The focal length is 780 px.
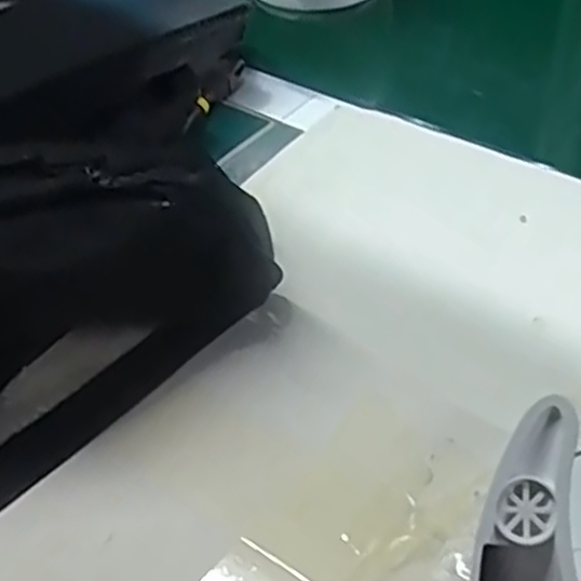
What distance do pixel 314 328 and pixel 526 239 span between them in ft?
0.40

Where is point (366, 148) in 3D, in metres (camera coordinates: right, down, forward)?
(0.045, -0.082, 0.456)

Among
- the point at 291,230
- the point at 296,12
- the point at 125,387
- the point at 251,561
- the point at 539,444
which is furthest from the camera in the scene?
the point at 296,12

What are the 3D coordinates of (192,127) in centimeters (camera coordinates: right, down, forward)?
(-5.6, -9.5, 47.3)

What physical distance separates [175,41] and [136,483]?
27.4 cm

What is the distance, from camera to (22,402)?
13.50 inches

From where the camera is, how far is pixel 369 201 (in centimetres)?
43.0

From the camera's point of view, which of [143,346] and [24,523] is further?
[143,346]

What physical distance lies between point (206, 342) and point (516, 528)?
23.3cm

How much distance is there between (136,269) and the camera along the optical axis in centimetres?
36.0

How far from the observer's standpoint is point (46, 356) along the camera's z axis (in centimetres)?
36.3

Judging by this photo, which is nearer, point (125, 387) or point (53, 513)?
point (53, 513)

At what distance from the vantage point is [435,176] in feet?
1.43

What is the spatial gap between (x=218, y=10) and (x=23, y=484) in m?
0.30

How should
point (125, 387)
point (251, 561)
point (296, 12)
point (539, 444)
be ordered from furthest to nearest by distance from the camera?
point (296, 12) → point (125, 387) → point (251, 561) → point (539, 444)

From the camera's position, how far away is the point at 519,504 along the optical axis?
0.14m

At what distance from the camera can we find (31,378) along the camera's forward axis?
35.4 centimetres

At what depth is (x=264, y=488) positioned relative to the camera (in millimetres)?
305

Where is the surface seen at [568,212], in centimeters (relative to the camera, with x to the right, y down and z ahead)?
(14.6, -4.1, 39.8)

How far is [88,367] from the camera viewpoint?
35.4 cm

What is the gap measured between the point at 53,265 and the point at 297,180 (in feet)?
0.54

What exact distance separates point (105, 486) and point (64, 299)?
0.08 metres

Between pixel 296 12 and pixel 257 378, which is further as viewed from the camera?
pixel 296 12
